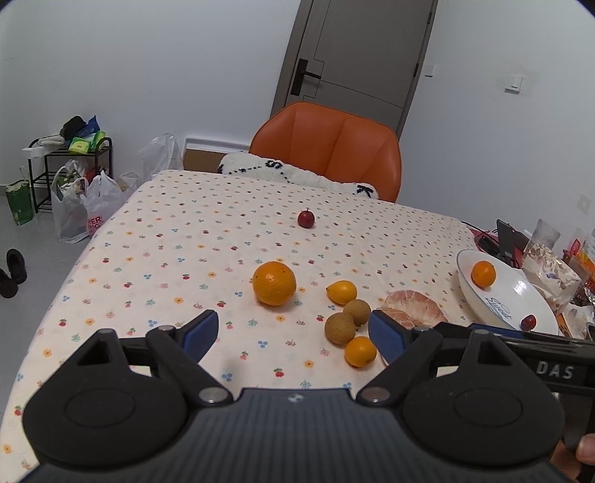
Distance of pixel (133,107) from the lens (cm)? 130.9cm
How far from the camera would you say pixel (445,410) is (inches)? 1.9in
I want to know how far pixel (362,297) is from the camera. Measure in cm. 28.2cm
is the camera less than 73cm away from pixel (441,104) no
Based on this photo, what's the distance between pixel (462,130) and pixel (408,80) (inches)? 24.1in
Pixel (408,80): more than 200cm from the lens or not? no
